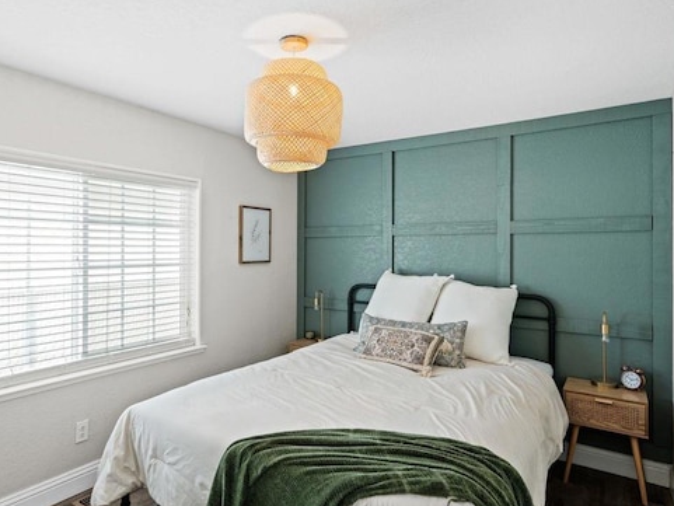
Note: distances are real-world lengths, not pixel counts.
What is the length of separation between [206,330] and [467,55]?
2.62 meters

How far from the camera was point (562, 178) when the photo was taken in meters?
3.32

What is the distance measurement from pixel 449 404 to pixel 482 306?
1.13m

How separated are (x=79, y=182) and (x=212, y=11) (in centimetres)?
149

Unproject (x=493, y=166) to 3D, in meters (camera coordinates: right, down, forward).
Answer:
(1.20, -0.67, 3.57)

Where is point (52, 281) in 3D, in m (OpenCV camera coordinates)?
(-1.69, 0.17, 2.57)

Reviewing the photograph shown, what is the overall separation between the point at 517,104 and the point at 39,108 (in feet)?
9.68

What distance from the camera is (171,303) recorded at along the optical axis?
332cm

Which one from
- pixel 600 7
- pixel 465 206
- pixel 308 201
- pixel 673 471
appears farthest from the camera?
pixel 308 201

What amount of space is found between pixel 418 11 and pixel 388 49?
351 millimetres

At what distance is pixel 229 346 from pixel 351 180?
1862 mm

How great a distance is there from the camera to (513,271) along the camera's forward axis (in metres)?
3.49

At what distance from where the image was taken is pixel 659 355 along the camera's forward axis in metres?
3.00

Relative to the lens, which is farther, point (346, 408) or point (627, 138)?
point (627, 138)

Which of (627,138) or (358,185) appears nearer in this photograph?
(627,138)

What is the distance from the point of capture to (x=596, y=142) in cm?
321

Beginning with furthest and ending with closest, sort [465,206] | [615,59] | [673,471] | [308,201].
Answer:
1. [308,201]
2. [465,206]
3. [673,471]
4. [615,59]

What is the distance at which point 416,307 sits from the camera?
11.1ft

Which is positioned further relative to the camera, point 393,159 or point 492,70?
point 393,159

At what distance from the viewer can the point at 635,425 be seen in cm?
271

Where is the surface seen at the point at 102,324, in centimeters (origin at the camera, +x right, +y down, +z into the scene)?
(-153, 47, 285)

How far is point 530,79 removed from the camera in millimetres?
2670

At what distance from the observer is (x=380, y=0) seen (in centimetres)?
181
